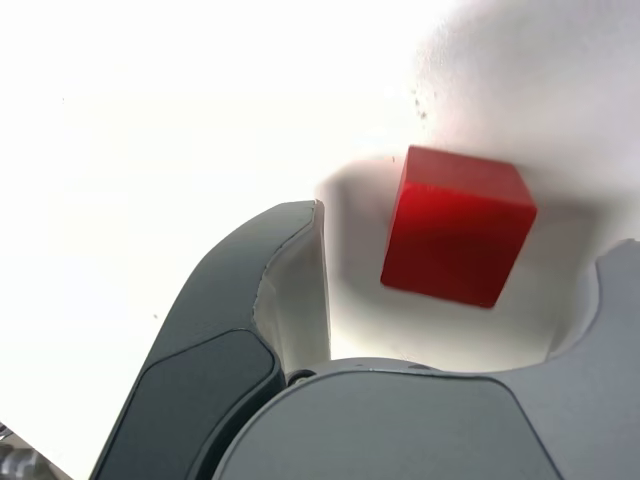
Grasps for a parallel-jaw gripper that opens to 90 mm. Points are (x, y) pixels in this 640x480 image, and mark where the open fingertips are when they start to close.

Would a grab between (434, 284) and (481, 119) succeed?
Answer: Yes

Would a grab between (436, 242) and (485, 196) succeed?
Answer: No

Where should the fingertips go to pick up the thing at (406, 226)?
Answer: [[426, 298], [444, 88]]

